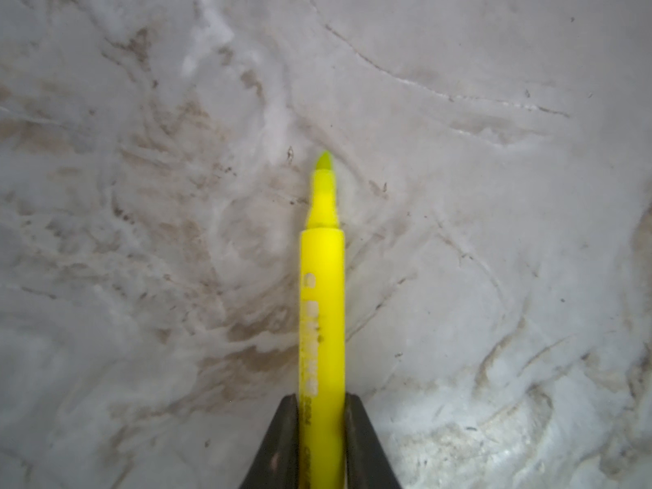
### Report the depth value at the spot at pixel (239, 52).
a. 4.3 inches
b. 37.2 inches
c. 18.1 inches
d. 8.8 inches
a. 4.3 inches

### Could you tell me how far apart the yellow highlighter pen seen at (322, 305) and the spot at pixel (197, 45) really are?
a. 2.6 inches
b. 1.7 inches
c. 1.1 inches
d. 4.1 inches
d. 4.1 inches

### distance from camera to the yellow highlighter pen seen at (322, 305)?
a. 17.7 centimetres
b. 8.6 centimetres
b. 8.6 centimetres

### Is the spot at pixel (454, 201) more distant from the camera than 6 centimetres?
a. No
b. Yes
b. Yes

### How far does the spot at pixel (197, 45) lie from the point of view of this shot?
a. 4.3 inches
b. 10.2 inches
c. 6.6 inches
a. 4.3 inches

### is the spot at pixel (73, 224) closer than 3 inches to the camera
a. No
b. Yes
a. No

